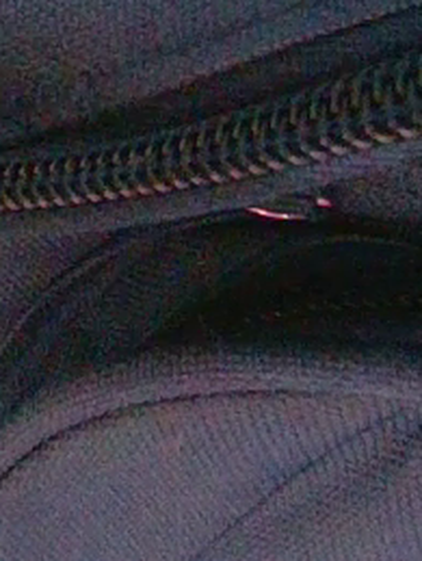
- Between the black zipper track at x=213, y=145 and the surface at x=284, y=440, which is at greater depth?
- The surface at x=284, y=440 is further away.
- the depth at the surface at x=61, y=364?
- 10.7 cm from the camera.
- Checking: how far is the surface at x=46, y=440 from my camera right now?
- 10.5 cm.
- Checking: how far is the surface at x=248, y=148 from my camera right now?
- It's roughly 7.8 cm from the lens.
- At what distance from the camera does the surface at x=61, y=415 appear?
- About 10.2 cm.
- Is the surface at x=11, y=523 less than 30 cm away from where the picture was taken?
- Yes
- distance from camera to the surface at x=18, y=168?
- 8.5 cm from the camera.
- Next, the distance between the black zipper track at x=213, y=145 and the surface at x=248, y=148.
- It comes to 0.3 cm.
